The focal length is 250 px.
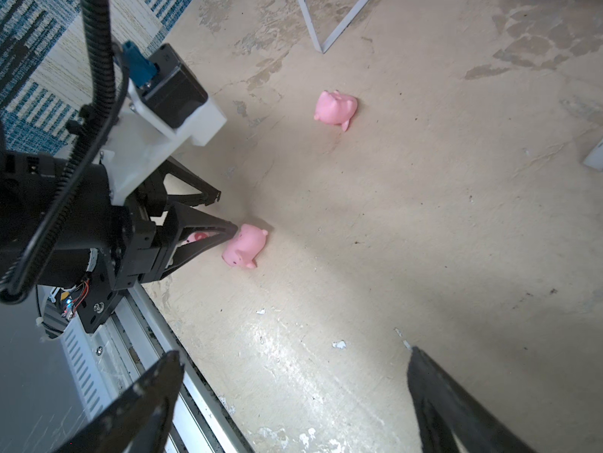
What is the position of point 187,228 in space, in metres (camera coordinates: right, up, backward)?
(-0.085, -0.001, -0.188)

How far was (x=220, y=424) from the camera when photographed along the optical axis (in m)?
0.234

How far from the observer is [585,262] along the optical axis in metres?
0.173

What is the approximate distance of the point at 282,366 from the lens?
22.6 centimetres

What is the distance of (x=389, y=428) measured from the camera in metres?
0.185

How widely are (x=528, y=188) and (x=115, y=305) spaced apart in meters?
0.452

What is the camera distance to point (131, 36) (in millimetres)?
530

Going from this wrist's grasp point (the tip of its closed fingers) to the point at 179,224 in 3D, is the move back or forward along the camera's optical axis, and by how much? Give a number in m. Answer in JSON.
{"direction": "forward", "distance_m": 0.082}

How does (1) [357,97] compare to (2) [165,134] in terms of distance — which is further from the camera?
(1) [357,97]

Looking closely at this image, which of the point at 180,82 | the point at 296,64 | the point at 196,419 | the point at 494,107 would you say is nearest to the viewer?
the point at 180,82

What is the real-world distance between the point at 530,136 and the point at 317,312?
0.219 m

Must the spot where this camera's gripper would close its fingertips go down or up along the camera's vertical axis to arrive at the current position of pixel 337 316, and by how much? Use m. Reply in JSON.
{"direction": "down", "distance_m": 0.023}

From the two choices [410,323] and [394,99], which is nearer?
[410,323]

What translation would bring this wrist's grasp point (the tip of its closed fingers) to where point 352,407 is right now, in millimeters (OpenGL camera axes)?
(42, -80, -103)

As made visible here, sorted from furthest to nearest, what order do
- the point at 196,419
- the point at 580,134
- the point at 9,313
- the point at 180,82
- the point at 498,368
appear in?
the point at 9,313, the point at 196,419, the point at 580,134, the point at 498,368, the point at 180,82

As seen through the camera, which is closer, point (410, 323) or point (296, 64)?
point (410, 323)

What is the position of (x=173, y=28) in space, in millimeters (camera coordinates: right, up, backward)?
(-262, 379, -510)

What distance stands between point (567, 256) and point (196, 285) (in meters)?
0.322

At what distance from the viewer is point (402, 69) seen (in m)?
0.270

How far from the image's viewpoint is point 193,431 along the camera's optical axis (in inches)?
9.48

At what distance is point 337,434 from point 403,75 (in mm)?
314

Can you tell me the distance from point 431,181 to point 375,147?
62 millimetres

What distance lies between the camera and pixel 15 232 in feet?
0.445

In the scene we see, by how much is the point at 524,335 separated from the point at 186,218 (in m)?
0.243

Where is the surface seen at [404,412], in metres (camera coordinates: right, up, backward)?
(0.073, -0.123, -0.185)

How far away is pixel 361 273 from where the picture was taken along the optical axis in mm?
224

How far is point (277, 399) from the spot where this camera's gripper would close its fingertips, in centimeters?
15.4
